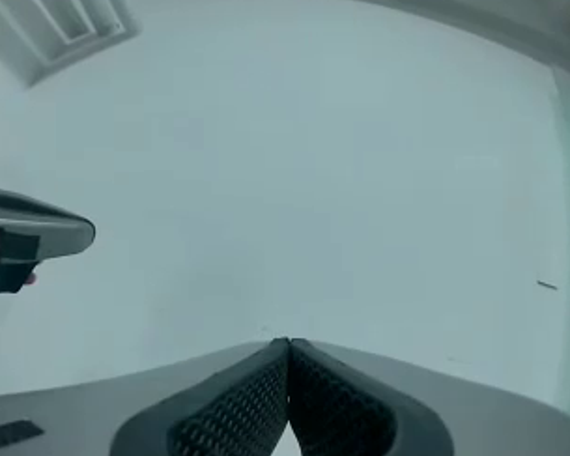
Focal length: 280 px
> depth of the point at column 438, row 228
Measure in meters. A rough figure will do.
Approximately 0.76 m.
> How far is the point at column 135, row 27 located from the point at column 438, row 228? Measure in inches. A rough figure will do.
My estimate is 61 in.
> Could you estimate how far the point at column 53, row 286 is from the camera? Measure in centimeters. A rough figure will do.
I'd estimate 75 cm.
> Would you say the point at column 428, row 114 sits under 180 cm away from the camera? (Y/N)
Y
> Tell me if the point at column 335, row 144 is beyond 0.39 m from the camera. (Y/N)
Y
